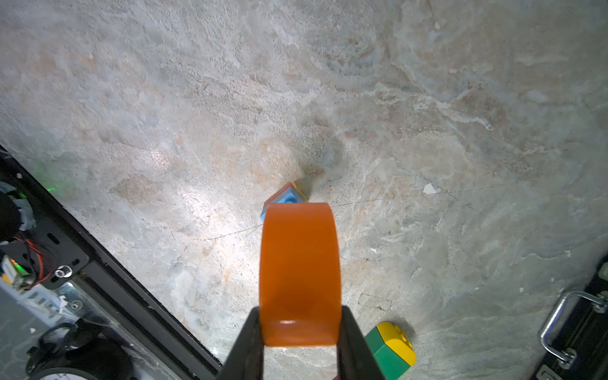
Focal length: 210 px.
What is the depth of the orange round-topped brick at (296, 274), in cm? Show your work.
True size ≈ 3.0 cm
Edge pixels: (260, 275), (339, 274)
Apparent size = √((339 − 260)² + (275 − 274)²) = 79 px
Distance = focal length × true size / apparent size = 210 × 3.0 / 79 = 8.0 cm
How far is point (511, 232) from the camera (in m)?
0.329
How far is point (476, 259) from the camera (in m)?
0.333
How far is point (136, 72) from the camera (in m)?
0.240
